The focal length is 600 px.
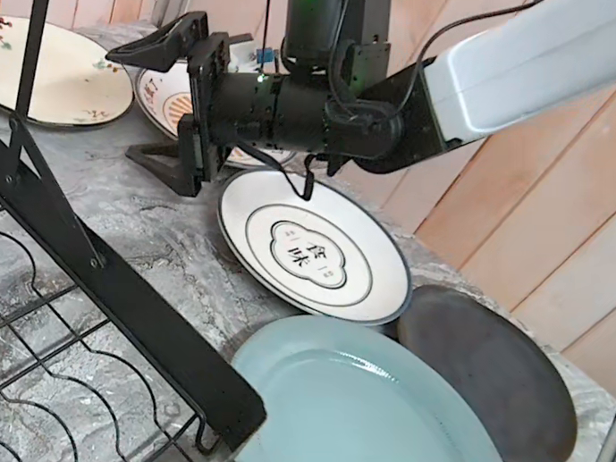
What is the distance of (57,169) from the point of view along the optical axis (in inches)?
21.06

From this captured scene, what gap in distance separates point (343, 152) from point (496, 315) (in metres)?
0.283

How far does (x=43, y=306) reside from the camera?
0.409m

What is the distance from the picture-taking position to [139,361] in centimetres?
41.2

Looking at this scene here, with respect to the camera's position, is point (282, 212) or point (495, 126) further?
point (282, 212)

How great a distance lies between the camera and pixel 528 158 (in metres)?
0.761

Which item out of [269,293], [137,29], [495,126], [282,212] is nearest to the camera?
[495,126]

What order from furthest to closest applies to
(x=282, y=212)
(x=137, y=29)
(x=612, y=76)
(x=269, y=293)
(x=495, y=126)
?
(x=137, y=29) → (x=282, y=212) → (x=269, y=293) → (x=495, y=126) → (x=612, y=76)

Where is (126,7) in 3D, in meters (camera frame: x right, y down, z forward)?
(-0.254, -0.290, 0.846)

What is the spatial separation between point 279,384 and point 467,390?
0.192 m

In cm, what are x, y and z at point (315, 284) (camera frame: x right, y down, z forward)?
(0.2, 4.9, 58.7)

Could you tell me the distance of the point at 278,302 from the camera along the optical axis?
55.0 centimetres

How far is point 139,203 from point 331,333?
207 mm

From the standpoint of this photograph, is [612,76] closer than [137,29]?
Yes

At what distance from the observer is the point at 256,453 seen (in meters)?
0.397

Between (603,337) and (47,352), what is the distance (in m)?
0.615

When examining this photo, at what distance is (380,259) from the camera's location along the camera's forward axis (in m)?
0.652

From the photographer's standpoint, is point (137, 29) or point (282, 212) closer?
point (282, 212)

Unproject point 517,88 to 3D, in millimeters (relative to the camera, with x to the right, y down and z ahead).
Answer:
(113, -74, 423)

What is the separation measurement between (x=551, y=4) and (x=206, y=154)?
25.2 centimetres

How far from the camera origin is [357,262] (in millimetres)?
640

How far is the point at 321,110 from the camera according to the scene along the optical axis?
49.6cm

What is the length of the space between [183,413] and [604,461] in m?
0.410
